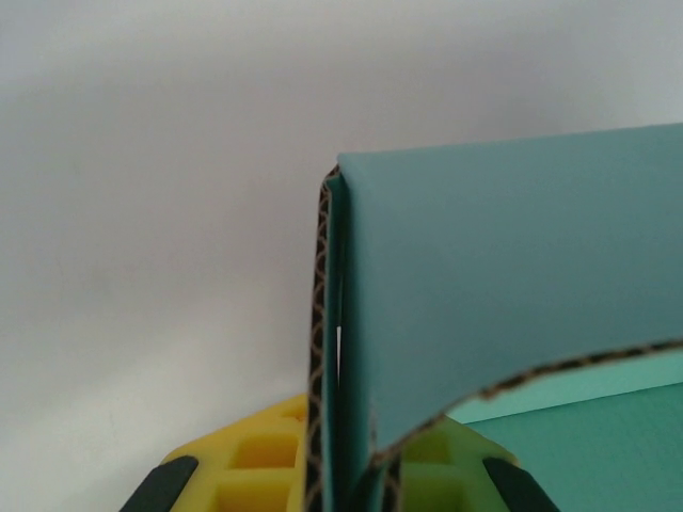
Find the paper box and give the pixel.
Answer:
[502,289]

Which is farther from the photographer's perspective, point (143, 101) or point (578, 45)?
point (578, 45)

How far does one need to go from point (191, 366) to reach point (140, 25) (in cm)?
11.7

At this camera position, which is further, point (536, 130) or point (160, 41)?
point (536, 130)

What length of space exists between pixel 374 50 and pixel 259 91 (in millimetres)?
43

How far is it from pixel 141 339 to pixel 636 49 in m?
0.218

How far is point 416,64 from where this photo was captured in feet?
0.496

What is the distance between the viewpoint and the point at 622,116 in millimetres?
165

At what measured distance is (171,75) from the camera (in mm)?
139

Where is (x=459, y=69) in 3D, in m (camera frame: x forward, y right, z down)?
(0.154, 0.045, -0.069)

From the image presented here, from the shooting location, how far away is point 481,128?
15.7 centimetres

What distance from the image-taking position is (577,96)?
162 millimetres

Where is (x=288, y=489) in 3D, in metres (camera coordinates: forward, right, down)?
(0.057, -0.007, 0.032)

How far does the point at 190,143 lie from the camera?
142mm

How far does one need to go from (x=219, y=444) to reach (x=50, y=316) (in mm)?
108

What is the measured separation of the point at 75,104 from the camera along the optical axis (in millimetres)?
136

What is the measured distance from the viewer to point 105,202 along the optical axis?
0.460 ft
